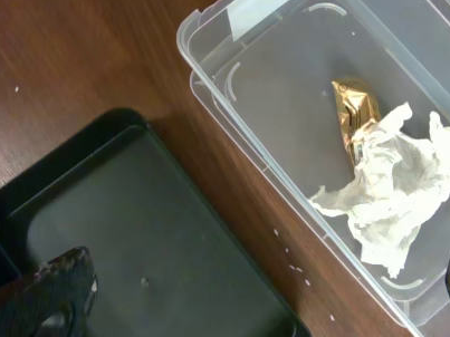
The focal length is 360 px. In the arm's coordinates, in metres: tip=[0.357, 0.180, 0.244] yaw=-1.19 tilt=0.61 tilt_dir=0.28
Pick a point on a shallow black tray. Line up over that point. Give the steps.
Shallow black tray: at (108, 198)
Spot straight below the gripper: (254, 213)
Offset right in the picture ≈ -0.136 m
Offset up in the picture ≈ 0.012 m
Picture right, in the arm's axes = (cos(yaw), sin(yaw)) = (cos(-1.19), sin(-1.19)) = (0.372, -0.928)
Picture up, in the arm's axes = (-sin(yaw), cos(yaw)) = (0.928, 0.372)
Move = offset right · picture right + offset up · picture up = -0.136 · (0.372, -0.928) + 0.012 · (0.928, 0.372) = (-0.039, 0.131) m
Goal = tip + move = (0.357, 0.180) + (-0.039, 0.131) = (0.318, 0.311) m
Length of the move = √((-0.039)² + 0.131²) = 0.137 m
Lined up already (within 0.02 m)? 0.137 ≥ 0.02, so no
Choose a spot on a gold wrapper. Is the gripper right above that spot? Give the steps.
Gold wrapper: at (356, 103)
Spot straight below the gripper: (254, 213)
Offset right in the picture ≈ 0.091 m
Offset up in the picture ≈ 0.100 m
Picture right, in the arm's axes = (cos(yaw), sin(yaw)) = (cos(-1.19), sin(-1.19)) = (0.372, -0.928)
Picture up, in the arm's axes = (-sin(yaw), cos(yaw)) = (0.928, 0.372)
Move = offset right · picture right + offset up · picture up = 0.091 · (0.372, -0.928) + 0.100 · (0.928, 0.372) = (0.127, -0.047) m
Goal = tip + move = (0.357, 0.180) + (0.127, -0.047) = (0.484, 0.133) m
Length of the move = √(0.127² + (-0.047)²) = 0.135 m
Lined up (within 0.02 m)? 0.135 ≥ 0.02, so no
